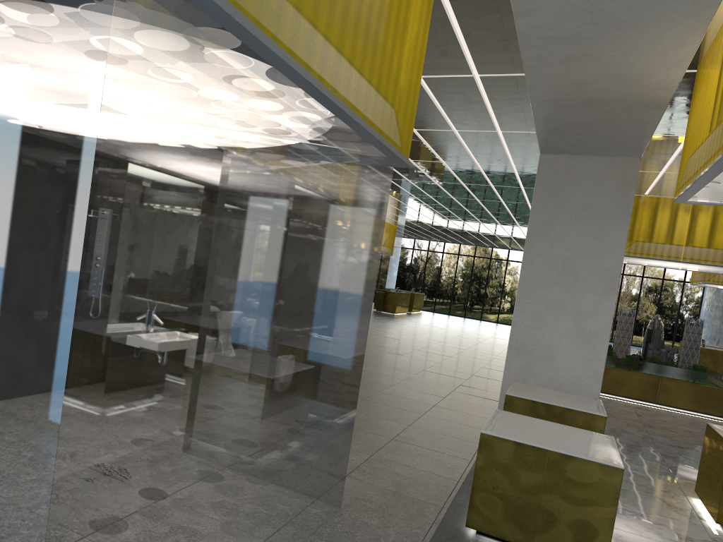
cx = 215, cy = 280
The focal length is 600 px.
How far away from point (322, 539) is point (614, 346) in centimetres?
1811

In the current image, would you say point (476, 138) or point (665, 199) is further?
point (665, 199)

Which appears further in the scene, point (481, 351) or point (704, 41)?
point (481, 351)

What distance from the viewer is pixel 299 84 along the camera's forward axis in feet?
13.4

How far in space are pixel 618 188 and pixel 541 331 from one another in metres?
2.92

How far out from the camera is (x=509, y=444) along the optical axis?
628 centimetres

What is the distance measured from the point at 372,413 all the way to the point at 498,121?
6.16 m

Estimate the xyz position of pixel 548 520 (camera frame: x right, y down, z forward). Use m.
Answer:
(3.36, 2.43, 6.08)

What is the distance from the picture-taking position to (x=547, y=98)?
8.26 m

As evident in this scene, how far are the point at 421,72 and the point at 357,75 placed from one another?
205cm

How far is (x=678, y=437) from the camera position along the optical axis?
13345mm

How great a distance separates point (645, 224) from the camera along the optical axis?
1716cm

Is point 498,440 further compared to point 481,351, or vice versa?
point 481,351

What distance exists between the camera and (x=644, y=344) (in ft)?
66.9

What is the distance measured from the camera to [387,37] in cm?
535

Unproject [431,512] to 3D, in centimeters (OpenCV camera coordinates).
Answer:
(251, 270, 701)

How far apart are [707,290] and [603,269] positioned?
39054 mm

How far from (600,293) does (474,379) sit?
693 centimetres

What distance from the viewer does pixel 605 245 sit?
1100 centimetres

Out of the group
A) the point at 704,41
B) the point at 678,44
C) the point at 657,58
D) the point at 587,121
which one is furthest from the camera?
the point at 587,121

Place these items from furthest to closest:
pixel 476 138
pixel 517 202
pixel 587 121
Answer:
pixel 517 202, pixel 476 138, pixel 587 121

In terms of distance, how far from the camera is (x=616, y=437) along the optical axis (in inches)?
489

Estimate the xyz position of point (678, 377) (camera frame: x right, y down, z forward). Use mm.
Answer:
(13255, 2797, 17235)
